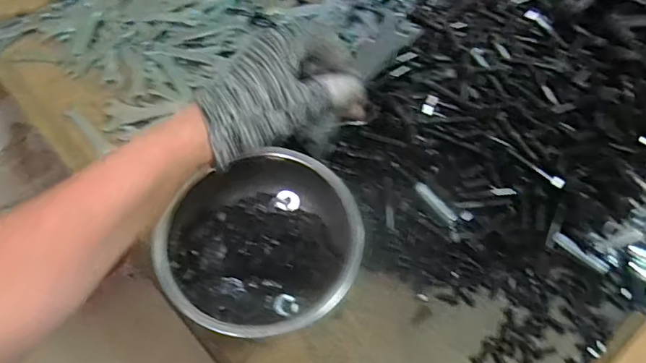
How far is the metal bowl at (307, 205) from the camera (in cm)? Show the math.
Opposite edges: (150, 244), (365, 244)
Physical size ~ 19.6 cm
Apparent size = 365 - 150 = 215 px
Focal length ~ 500 px
Depth = focal length * physical size / apparent size = 500 * 19.6 / 215 = 45.6 cm
